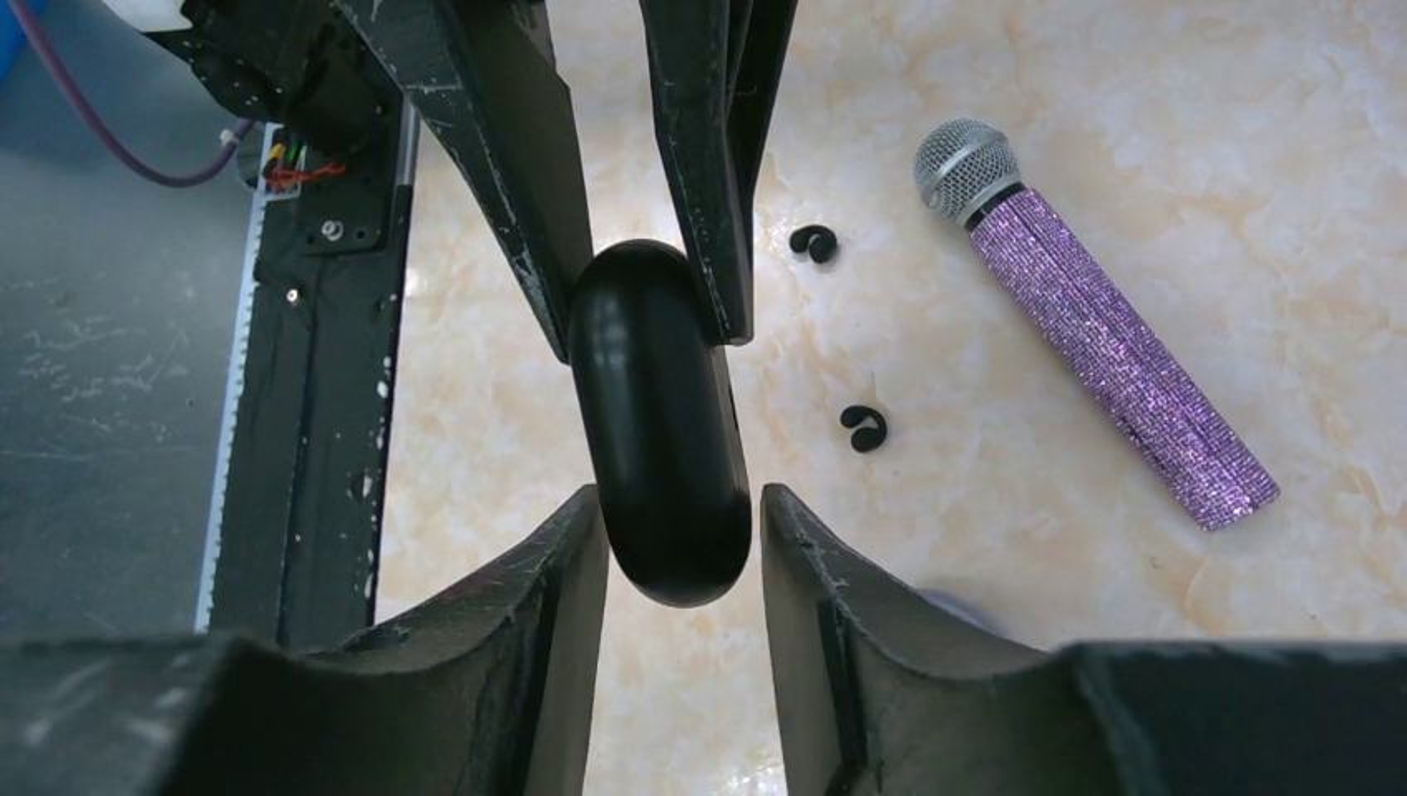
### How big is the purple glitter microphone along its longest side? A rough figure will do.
23 cm

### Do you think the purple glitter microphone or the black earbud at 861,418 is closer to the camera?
The purple glitter microphone

